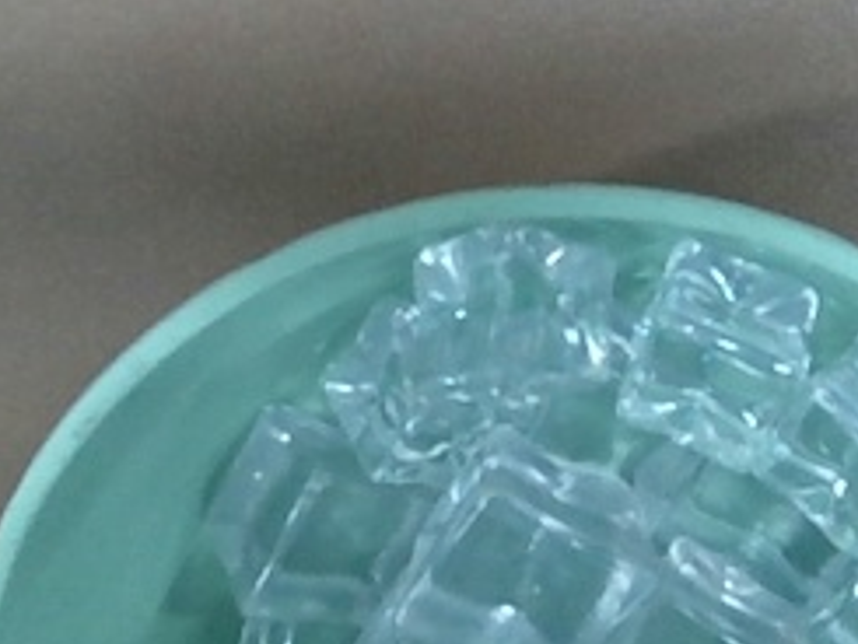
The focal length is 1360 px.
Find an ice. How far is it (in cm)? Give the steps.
Pixel: (719, 362)
Endpoints: (643, 322), (798, 388)
Apparent size = sqrt((798 - 643)^2 + (388 - 322)^2) = 168 px
Physical size: about 2.0 cm
Distance = focal length * physical size / apparent size = 1360 * 2.0 / 168 = 16.2 cm
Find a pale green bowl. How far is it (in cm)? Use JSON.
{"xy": [96, 642], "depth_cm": 16.3}
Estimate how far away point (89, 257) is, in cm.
18.9
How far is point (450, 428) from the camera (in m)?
0.17
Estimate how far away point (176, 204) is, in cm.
18.7
